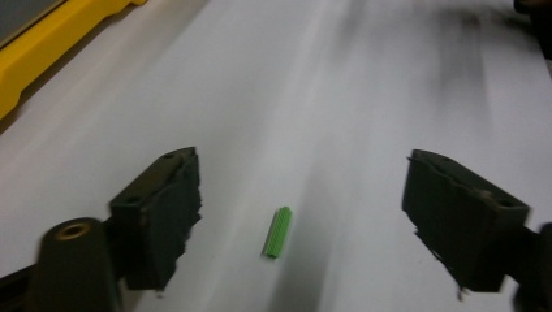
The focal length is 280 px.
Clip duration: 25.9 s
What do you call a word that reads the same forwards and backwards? A palindrome
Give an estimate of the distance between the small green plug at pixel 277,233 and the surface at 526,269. About 9.3cm.
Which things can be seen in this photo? Black gripper jaws, a small green ridged piece, a white surface and a yellow-edged object
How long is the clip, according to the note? 25.9 seconds
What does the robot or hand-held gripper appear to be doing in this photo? It seems to be getting ready to pick up a small object from a white surface.
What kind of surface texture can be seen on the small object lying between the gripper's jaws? It has fine ridges running along its length.
